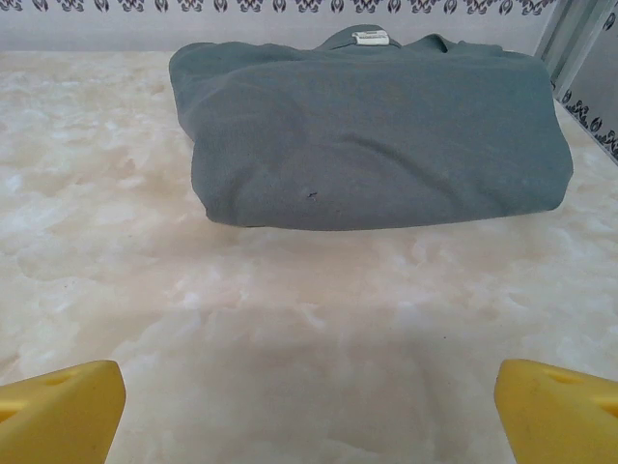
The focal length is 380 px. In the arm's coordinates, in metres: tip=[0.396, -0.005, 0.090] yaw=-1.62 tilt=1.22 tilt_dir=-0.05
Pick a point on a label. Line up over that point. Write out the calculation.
Label: at (370, 38)
Going straight down, the gripper lands at: (309, 462)
Offset right in the picture ≈ 0.047 m
Offset up in the picture ≈ 0.271 m
Picture right, in the arm's axes = (cos(yaw), sin(yaw)) = (cos(-1.62), sin(-1.62)) = (-0.049, -0.999)
Picture up, in the arm's axes = (-sin(yaw), cos(yaw)) = (0.999, -0.049)
Move = offset right × picture right + offset up × picture up = 0.047 × (-0.049, -0.999) + 0.271 × (0.999, -0.049) = (0.268, -0.060) m
Goal = tip + move = (0.396, -0.005) + (0.268, -0.060) = (0.664, -0.065) m
Length of the move = √(0.268² + (-0.060)²) = 0.275 m
Lined up already (within 0.02 m)? 0.275 ≥ 0.02, so no
